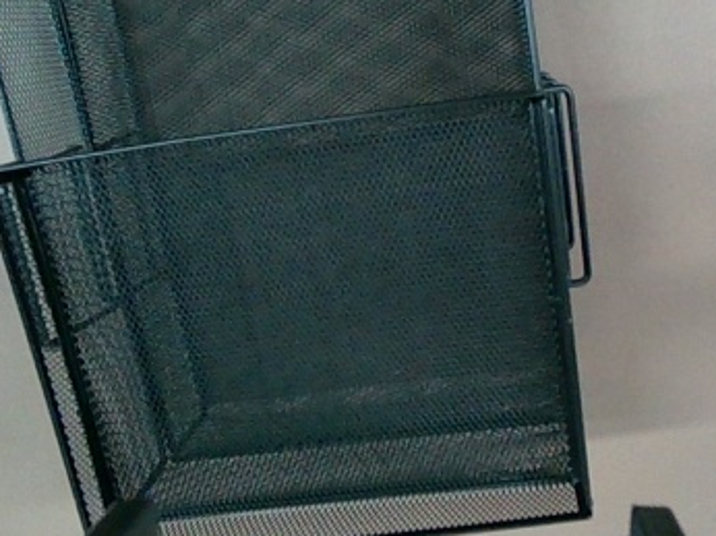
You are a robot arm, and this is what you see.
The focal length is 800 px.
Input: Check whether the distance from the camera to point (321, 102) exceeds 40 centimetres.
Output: Yep
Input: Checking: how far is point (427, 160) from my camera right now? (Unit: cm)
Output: 47.9 centimetres
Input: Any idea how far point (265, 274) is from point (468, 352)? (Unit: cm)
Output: 13.7 centimetres
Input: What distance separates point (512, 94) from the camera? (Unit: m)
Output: 0.332 metres
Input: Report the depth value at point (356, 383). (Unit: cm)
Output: 52.4 centimetres
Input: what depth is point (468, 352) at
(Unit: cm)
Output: 50.6 centimetres
